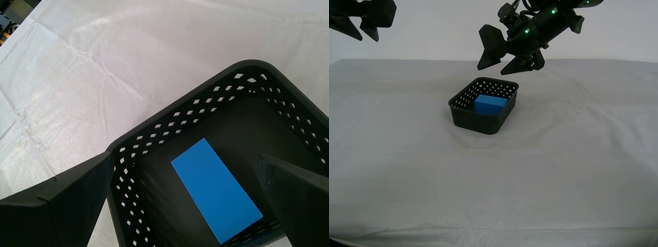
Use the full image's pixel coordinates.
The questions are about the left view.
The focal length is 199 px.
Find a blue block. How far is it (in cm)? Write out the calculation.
Location: (216, 189)
Edges: (188, 150), (242, 230)
Size in pixels = √((242 − 188)² + (230 − 150)²) = 97 px
True size ≈ 8.3 cm
Depth = focal length × true size / size in pixels = 199 × 8.3 / 97 = 17.0 cm
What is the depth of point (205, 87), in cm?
18.9
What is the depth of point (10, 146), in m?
0.365
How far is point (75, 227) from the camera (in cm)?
7.1
